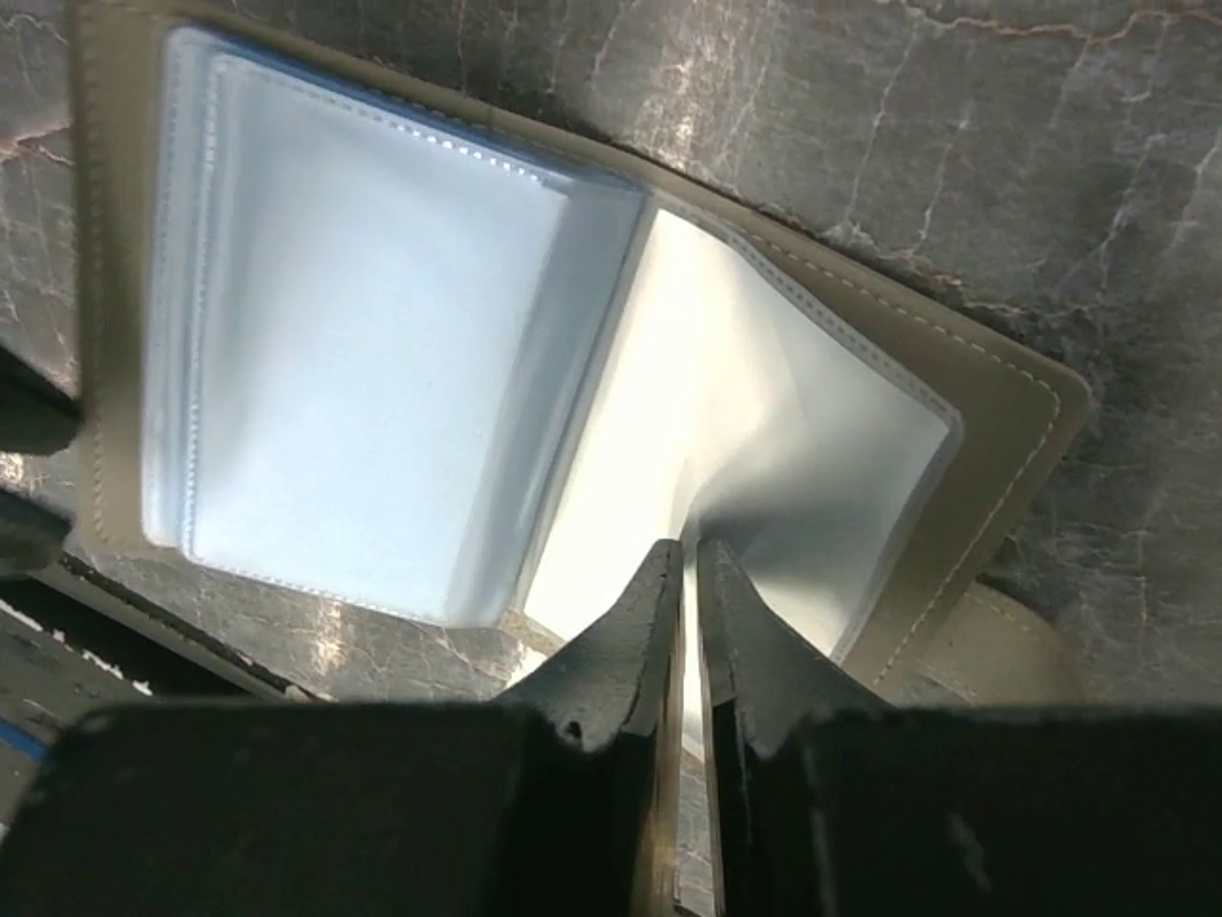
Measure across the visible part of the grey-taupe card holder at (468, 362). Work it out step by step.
True size ≈ 16.2 cm
Edges: (81, 260), (1040, 481)
Size in pixels = √((1040 - 81)² + (481 - 260)²) = 984 px
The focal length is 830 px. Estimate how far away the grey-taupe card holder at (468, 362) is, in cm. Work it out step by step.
Depth = focal length × true size / size in pixels = 830 × 16.2 / 984 = 13.7 cm
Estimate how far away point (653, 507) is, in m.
0.153
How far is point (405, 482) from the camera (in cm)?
15.2
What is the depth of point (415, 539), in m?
0.158
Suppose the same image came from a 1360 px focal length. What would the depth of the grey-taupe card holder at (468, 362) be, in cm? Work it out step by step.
Depth = focal length × true size / size in pixels = 1360 × 16.2 / 984 = 22.4 cm
